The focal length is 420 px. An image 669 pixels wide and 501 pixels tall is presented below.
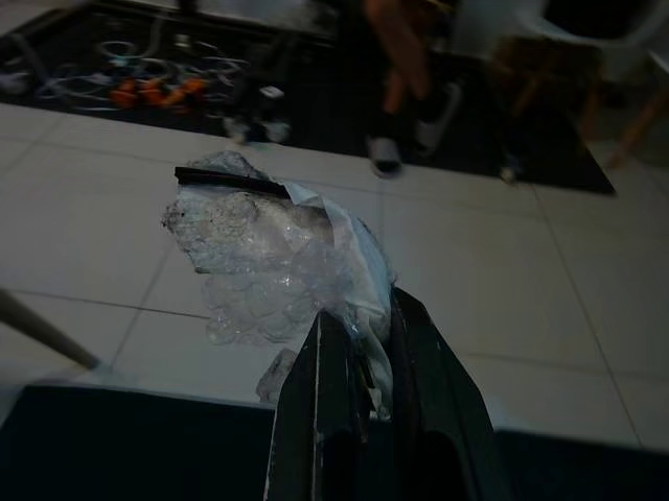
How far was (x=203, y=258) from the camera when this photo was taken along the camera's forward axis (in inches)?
4.79

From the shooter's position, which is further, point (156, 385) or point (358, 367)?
point (156, 385)

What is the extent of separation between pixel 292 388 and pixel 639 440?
1089 mm

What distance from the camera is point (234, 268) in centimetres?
12.0

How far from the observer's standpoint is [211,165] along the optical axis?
0.420 ft

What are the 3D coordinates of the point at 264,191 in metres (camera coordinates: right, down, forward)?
(-0.020, -0.016, 0.123)

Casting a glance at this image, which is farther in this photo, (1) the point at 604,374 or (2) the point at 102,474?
(1) the point at 604,374

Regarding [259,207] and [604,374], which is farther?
[604,374]

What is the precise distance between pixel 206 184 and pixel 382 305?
6.5 cm

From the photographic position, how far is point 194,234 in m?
0.123

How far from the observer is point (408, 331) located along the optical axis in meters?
0.083

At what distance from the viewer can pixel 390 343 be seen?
3.51 inches

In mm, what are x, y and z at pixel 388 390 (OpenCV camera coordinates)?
(11, 29, 86)

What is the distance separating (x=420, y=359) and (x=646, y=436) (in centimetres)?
108.6

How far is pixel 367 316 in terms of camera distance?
0.301ft

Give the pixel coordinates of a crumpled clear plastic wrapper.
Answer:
(278, 251)

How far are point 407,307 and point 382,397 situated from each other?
19mm

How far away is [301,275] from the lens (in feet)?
0.362
